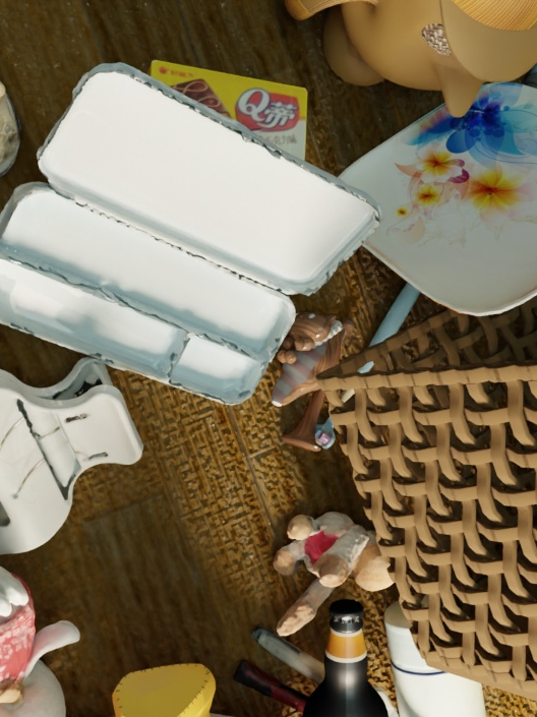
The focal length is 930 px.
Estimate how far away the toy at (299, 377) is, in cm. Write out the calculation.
Endpoints: (317, 312), (290, 445)
Actual size ≈ 9.7 cm
Apparent size = √((317 − 290)² + (445 − 312)²) = 136 px
Depth = focal length × actual size / apparent size = 930 × 9.7 / 136 = 66.3 cm
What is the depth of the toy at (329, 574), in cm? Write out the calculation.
Endpoints: (295, 515), (295, 633)
Actual size ≈ 8.5 cm
Apparent size = 633 − 515 = 118 px
Depth = focal length × actual size / apparent size = 930 × 8.5 / 118 = 67.0 cm
